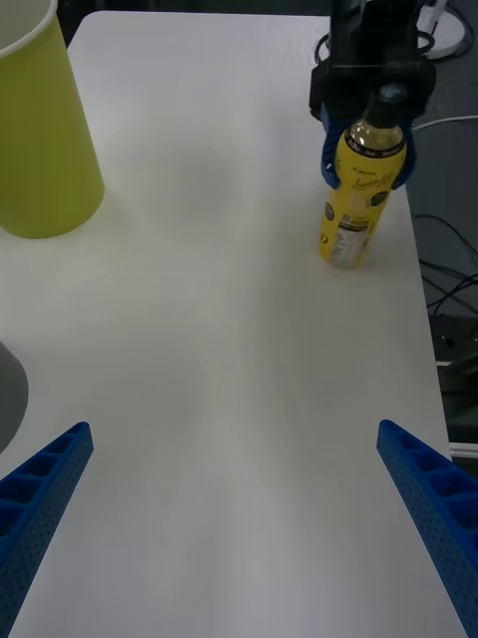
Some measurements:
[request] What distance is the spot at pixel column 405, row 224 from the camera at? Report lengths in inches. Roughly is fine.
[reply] 20
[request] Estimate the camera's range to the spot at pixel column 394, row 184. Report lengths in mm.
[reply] 355
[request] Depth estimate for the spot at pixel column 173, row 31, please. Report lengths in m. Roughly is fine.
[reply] 0.75
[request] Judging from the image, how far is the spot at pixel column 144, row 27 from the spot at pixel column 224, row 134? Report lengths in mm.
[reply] 359
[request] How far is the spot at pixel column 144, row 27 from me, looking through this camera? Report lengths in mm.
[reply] 760
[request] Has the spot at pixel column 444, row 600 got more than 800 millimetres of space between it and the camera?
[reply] No.
